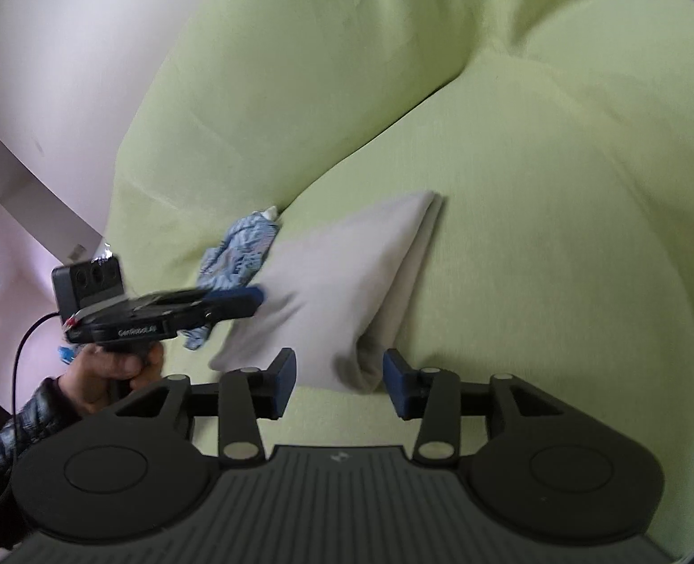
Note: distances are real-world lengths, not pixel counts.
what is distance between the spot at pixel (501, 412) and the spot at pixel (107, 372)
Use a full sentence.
In the real scene, the spot at pixel (501, 412) and the spot at pixel (107, 372) are separated by 12.4 inches, point to point.
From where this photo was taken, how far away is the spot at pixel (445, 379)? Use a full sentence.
The camera is separated from the spot at pixel (445, 379) by 3.7 inches.
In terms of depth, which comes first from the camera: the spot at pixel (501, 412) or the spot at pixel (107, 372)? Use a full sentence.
Depth-wise, of the spot at pixel (501, 412) and the spot at pixel (107, 372), the nearer is the spot at pixel (501, 412).
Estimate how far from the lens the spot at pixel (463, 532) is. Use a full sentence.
From where the picture was taken, the spot at pixel (463, 532) is about 1.5 inches away.
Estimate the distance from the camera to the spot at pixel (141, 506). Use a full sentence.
In this image, the depth of the spot at pixel (141, 506) is roughly 1.6 inches.
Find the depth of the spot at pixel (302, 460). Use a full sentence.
The distance from the camera to the spot at pixel (302, 460) comes out to 2.2 inches.
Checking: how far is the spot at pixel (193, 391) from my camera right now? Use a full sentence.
From where the picture was taken, the spot at pixel (193, 391) is about 3.4 inches away.
